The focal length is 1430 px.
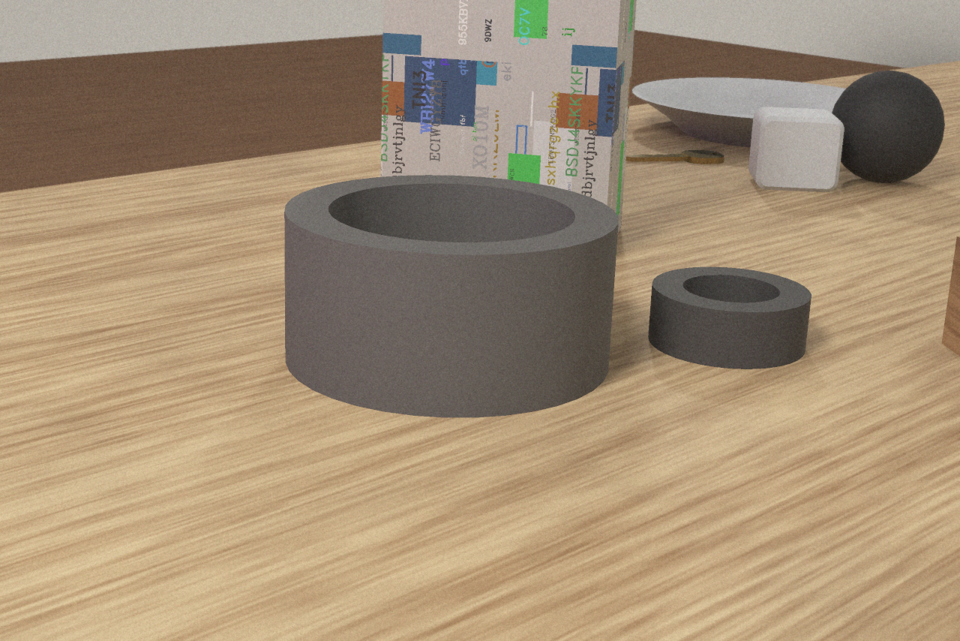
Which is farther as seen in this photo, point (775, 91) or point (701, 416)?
point (775, 91)

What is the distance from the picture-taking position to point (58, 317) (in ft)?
1.579

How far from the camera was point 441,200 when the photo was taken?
47.9cm

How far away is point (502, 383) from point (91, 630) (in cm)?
15.1

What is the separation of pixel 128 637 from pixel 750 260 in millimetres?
357

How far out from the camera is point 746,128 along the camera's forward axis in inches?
31.40

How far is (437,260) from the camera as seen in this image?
0.394 meters

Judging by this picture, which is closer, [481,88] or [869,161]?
[481,88]

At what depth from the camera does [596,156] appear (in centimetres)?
55.6

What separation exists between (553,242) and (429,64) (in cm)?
17.4

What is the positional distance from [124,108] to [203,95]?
0.338m

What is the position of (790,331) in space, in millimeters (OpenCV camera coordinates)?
(99, 3, 458)

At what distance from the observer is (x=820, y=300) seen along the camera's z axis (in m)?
0.532

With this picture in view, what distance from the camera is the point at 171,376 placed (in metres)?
0.431

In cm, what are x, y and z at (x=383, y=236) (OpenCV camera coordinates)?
(-2.7, -2.4, 40.8)

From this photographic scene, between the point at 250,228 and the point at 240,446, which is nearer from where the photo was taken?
the point at 240,446

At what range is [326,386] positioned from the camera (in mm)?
419
